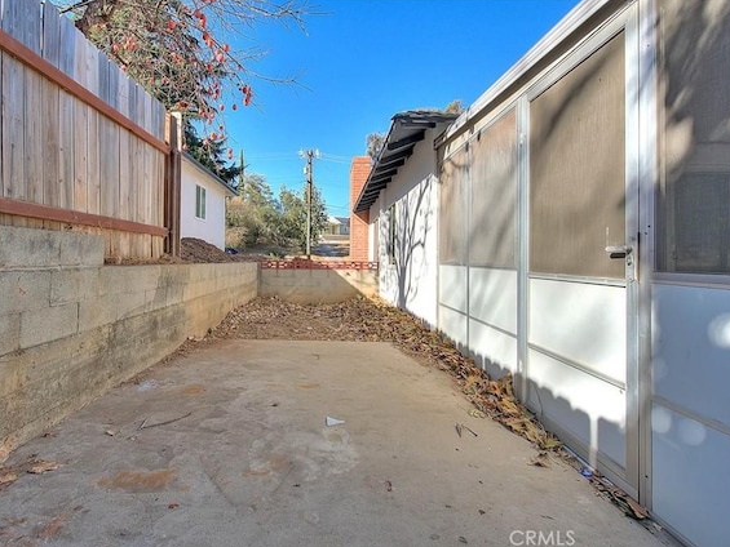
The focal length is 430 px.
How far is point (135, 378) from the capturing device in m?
4.17

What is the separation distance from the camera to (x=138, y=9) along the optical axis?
4.53 m

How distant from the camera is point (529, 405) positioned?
3.65m

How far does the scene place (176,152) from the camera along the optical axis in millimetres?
6014

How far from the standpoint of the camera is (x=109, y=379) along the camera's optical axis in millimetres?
3749

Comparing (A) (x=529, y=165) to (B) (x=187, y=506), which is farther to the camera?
(A) (x=529, y=165)

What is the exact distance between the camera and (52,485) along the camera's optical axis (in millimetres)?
2265

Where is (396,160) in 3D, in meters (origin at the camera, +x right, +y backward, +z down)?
(0.65, -9.15, -2.40)

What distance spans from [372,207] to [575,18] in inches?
504

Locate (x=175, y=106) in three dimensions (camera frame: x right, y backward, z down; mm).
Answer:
(-2466, -5482, -2169)

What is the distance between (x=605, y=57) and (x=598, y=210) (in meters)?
0.95

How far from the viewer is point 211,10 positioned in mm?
4473

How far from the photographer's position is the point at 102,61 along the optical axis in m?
4.00

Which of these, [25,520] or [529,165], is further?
[529,165]

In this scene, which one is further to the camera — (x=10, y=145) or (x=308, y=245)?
(x=308, y=245)

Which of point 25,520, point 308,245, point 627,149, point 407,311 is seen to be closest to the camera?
point 25,520

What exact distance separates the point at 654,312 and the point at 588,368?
71 cm

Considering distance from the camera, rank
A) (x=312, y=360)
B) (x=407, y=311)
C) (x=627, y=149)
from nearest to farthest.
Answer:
1. (x=627, y=149)
2. (x=312, y=360)
3. (x=407, y=311)

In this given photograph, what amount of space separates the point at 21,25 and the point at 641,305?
14.1 ft

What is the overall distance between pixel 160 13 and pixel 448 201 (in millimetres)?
4112

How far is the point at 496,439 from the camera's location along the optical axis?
10.4 feet

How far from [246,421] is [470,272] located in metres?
3.04

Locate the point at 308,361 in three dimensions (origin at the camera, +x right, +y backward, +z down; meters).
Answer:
(-0.73, -5.42, 1.12)
